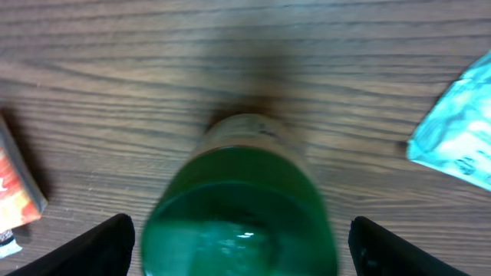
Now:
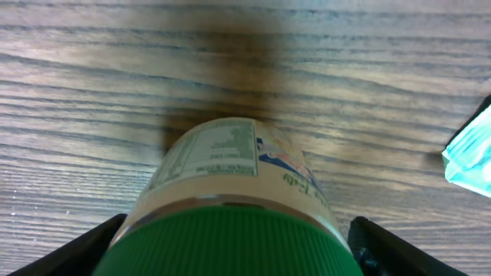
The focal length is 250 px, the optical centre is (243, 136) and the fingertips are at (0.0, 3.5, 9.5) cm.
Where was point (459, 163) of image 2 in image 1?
[421, 148]
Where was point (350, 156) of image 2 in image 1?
[337, 144]
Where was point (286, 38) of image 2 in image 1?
[285, 59]
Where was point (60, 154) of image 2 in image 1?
[126, 144]
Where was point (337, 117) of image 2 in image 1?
[324, 114]
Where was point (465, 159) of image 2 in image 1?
[425, 145]
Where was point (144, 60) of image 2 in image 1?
[186, 76]
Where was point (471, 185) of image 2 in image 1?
[429, 163]
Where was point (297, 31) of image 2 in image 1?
[292, 53]
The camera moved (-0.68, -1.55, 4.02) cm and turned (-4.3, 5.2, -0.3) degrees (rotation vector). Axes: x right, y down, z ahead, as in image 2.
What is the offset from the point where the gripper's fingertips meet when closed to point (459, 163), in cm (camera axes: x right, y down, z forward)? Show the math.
Same point in image 1: (421, 148)
Lens distortion: small
With the camera's turn undone = (421, 148) rotated by (4.3, -5.2, 0.3) degrees = (389, 130)
Parallax in x = 389 − 459 = -70 px
Pixels from centre = 389 − 243 = 146 px
Depth = (focal length × move right − pixels from centre × move ahead) / parallax = (250 × (-0.68) − 146 × 4.02) / (-70) = (-170 − 586.92) / (-70) = -756.92 / (-70) = 10.8 cm
Right of the camera = (x − centre x) × depth / focal length = (459 − 243) × 10.8 / 250 = 9.3 cm
Down from the camera = (y − centre y) × depth / focal length = (163 − 136) × 10.8 / 250 = 1.2 cm
Offset = (right, down, depth) − fingertips = (9.3, 1.2, 10.8) − (0.0, 3.5, 9.5) = (9.3, -2.3, 1.3) cm
Between the fingers? no
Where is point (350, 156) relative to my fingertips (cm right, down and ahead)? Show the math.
Same point in image 1: (337, 144)
Lens distortion: small
With the camera's turn undone = (337, 144) rotated by (4.3, -5.2, 0.3) degrees = (312, 126)
Parallax in x = 312 − 350 = -38 px
Pixels from centre = 312 − 243 = 69 px
Depth = (focal length × move right − pixels from centre × move ahead) / parallax = (250 × (-0.68) − 69 × 4.02) / (-38) = (-170 − 277.38) / (-38) = -447.38 / (-38) = 11.8 cm
Right of the camera = (x − centre x) × depth / focal length = (350 − 243) × 11.8 / 250 = 5.1 cm
Down from the camera = (y − centre y) × depth / focal length = (156 − 136) × 11.8 / 250 = 0.9 cm
Offset = (right, down, depth) − fingertips = (5.1, 0.9, 11.8) − (0.0, 3.5, 9.5) = (5.1, -2.6, 2.3) cm
Between the fingers? no
